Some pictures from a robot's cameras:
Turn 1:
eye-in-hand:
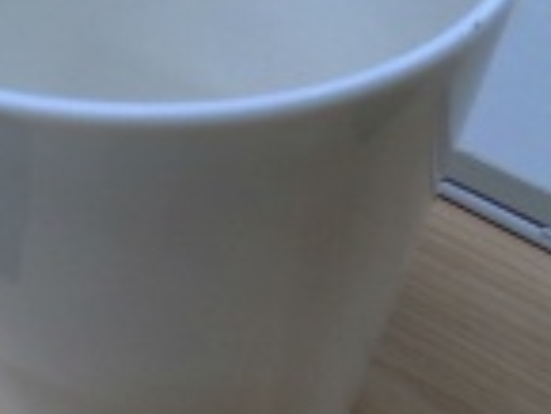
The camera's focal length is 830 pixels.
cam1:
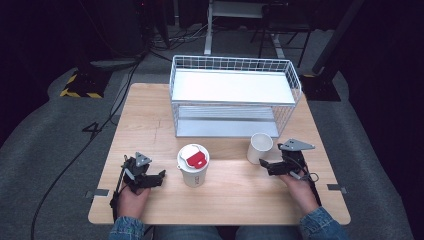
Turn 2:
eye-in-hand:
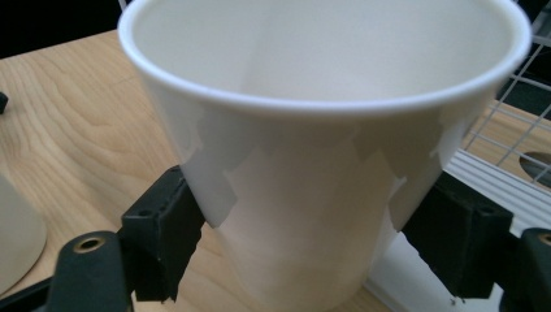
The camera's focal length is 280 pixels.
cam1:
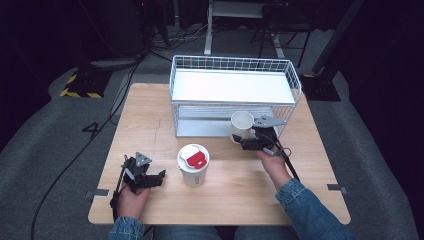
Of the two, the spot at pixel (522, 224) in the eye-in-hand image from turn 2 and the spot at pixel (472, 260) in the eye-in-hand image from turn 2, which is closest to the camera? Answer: The spot at pixel (472, 260) in the eye-in-hand image from turn 2.
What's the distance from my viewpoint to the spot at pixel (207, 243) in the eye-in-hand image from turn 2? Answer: ~195 millimetres.
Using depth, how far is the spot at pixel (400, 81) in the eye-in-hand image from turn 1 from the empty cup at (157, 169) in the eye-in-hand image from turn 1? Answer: ~21 millimetres.
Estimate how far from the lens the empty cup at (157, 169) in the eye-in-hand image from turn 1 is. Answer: ~68 millimetres.
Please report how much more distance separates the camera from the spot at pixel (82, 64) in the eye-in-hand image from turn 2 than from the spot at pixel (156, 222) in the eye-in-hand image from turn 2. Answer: ~296 millimetres.
